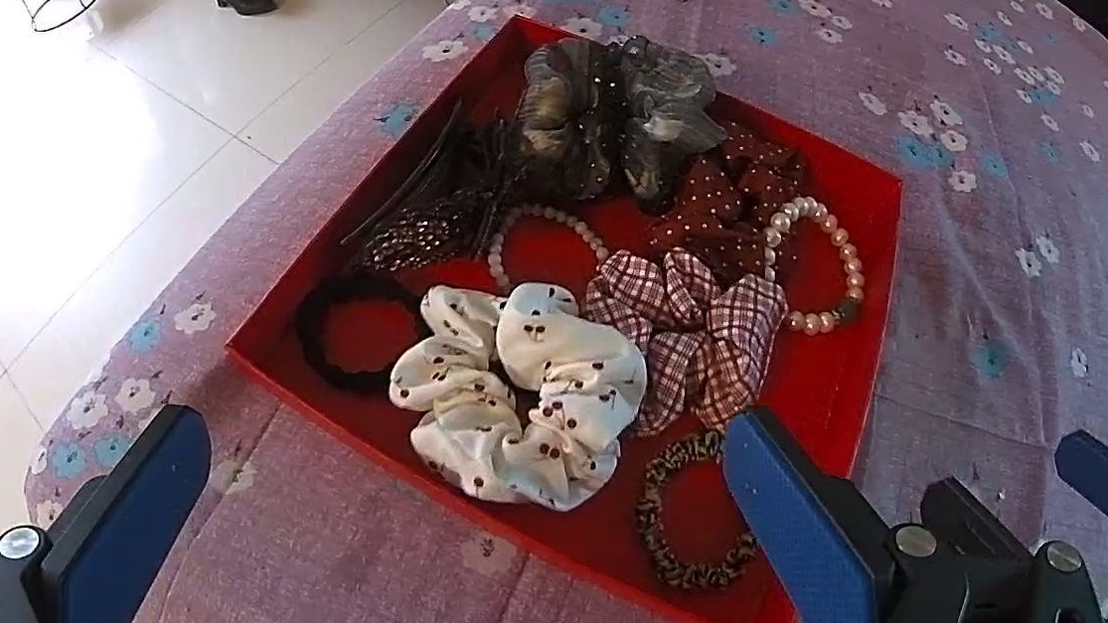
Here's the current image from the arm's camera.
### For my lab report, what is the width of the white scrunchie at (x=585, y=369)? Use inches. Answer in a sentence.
Side to side, the width of the white scrunchie at (x=585, y=369) is about 3.1 inches.

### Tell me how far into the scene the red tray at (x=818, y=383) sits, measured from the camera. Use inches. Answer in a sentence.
The depth of the red tray at (x=818, y=383) is 9.3 inches.

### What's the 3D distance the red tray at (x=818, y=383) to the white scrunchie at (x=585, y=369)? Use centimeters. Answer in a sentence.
The real-world distance between the red tray at (x=818, y=383) and the white scrunchie at (x=585, y=369) is approximately 12.4 centimeters.

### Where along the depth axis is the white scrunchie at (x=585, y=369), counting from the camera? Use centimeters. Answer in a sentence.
Along the camera's viewing axis, the white scrunchie at (x=585, y=369) is 20.1 centimeters out.

